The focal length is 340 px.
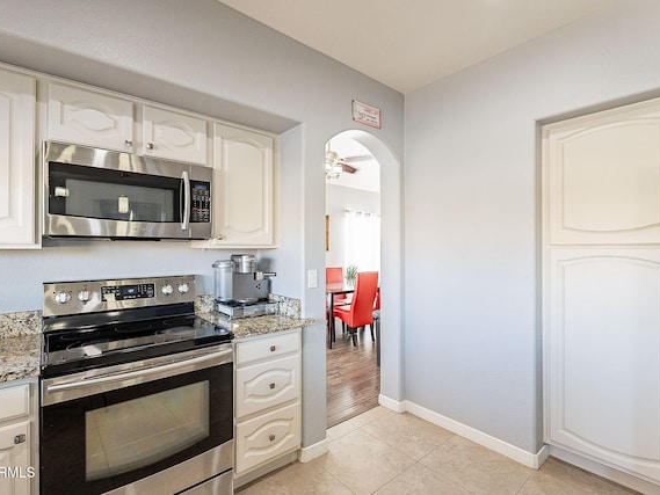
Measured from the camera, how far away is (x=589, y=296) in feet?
6.76

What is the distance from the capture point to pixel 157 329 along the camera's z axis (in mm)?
1885

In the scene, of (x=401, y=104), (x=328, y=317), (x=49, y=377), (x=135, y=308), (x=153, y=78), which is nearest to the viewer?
(x=49, y=377)

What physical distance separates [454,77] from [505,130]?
62cm

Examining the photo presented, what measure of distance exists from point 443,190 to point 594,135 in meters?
0.94

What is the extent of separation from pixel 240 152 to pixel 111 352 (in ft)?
4.49

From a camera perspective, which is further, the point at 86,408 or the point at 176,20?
the point at 176,20

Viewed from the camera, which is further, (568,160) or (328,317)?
(328,317)

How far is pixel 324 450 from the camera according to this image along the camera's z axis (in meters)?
2.28

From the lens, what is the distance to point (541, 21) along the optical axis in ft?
6.61

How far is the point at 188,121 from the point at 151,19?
513mm

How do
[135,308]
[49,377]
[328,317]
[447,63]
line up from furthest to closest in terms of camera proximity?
[328,317], [447,63], [135,308], [49,377]

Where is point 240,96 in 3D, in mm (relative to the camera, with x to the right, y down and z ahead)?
(-507, -853, 1923)

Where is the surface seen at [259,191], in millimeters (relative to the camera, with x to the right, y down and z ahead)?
(-481, -377, 2304)

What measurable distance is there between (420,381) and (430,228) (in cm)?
125

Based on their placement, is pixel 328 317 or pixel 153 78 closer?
pixel 153 78

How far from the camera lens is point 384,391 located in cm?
299

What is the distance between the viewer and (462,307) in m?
2.53

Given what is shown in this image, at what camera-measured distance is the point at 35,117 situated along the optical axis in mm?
1557

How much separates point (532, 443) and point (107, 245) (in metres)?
2.86

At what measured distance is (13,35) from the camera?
1316 mm

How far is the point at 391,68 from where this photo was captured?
252cm

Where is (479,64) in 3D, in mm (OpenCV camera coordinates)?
(1054, -1294, 2439)
